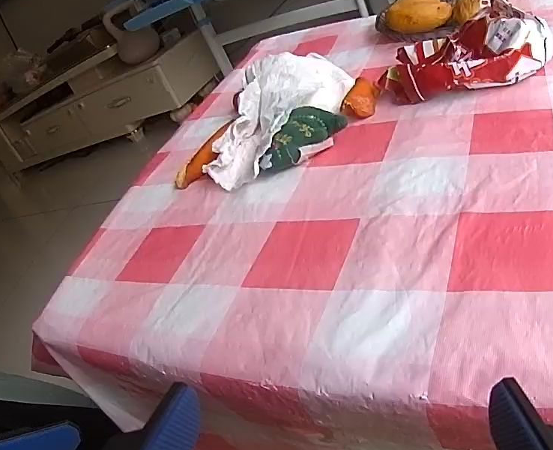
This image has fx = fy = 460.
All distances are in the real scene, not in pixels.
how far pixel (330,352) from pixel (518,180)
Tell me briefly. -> Looks like 14.2 centimetres.
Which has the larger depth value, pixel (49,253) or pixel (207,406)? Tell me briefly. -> Pixel (49,253), it's more distant.
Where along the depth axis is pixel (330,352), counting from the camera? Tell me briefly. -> I'd estimate 19.7 centimetres.
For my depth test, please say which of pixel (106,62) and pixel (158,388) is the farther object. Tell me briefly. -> Farther: pixel (106,62)
